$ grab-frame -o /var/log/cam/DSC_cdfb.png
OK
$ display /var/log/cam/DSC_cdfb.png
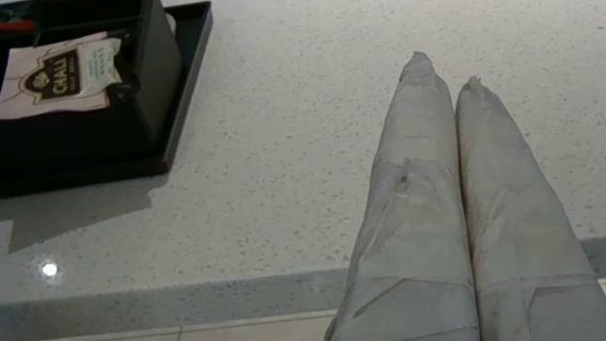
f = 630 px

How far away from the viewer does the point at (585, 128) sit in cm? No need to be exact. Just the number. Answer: 42
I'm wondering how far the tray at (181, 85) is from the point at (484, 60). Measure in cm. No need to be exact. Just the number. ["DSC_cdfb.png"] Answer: 25
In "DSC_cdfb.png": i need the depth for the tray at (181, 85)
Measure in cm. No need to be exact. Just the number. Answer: 53
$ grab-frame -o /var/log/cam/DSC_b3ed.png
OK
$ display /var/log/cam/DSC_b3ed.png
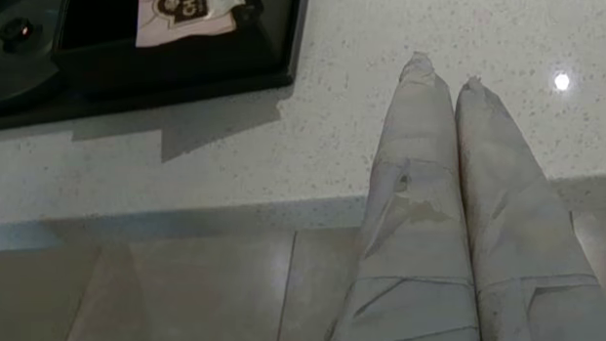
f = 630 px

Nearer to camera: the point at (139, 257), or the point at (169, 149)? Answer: point at (169, 149)
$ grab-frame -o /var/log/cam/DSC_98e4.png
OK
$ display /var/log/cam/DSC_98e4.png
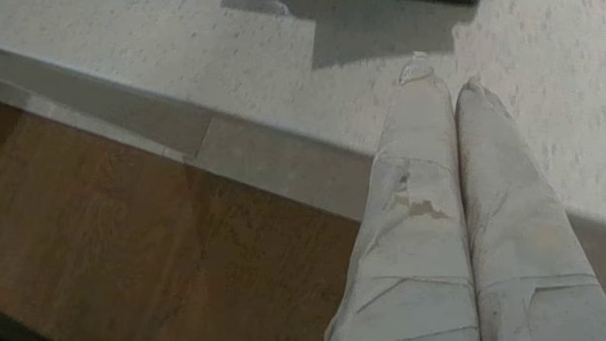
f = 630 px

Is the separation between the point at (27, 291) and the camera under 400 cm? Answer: yes
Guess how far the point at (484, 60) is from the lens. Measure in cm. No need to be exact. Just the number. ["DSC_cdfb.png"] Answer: 50
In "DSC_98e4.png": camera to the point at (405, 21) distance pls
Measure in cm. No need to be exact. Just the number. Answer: 37
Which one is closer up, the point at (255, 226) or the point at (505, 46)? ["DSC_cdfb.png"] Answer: point at (255, 226)
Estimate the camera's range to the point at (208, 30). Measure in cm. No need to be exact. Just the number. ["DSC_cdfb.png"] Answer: 61
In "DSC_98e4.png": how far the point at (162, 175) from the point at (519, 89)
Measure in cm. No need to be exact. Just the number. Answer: 139
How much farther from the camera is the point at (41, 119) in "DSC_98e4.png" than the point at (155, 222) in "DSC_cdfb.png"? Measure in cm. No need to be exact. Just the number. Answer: 147
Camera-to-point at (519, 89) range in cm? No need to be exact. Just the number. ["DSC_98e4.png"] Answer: 33
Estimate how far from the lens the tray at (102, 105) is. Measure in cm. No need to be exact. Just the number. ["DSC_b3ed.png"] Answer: 51
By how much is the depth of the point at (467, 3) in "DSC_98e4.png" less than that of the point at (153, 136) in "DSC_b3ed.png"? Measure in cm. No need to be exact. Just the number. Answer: 15
